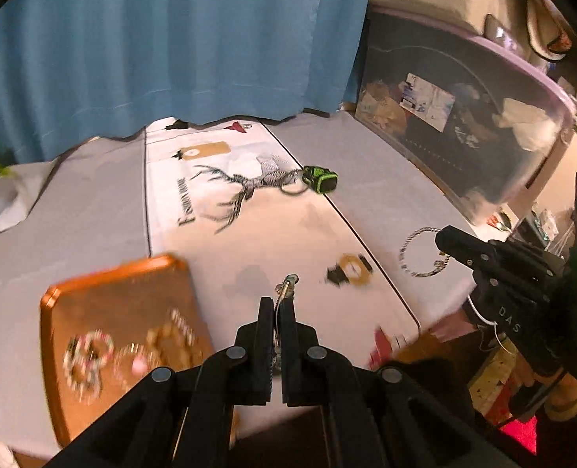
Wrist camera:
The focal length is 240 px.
The surface at column 90, row 270 appears at a camera distance of 27.3 centimetres.
Looking through the camera, the surface at column 111, row 245 is about 30.9 centimetres away.
The depth of the surface at column 435, row 311 is 32.6 centimetres.
